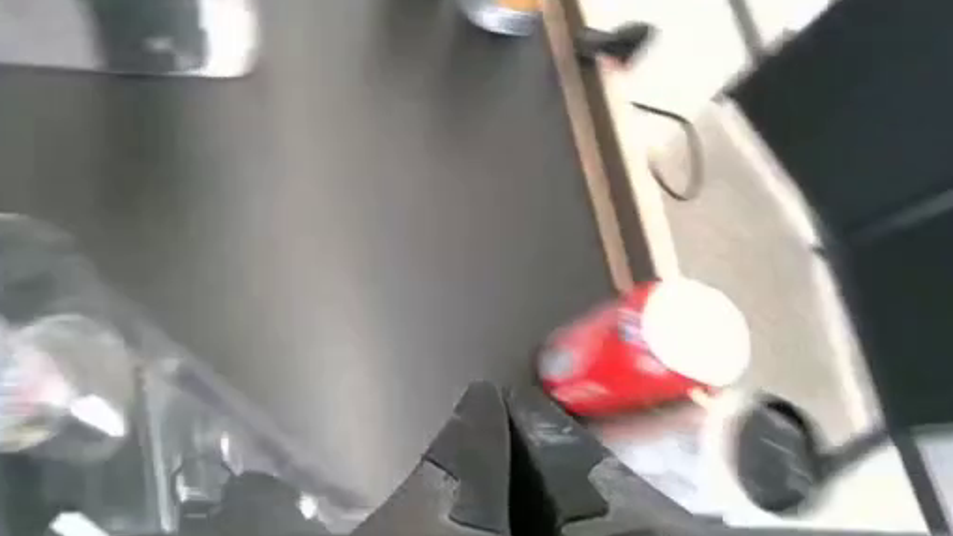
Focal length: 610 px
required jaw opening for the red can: 2.6 inches
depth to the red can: 12.3 inches
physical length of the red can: 5.3 inches
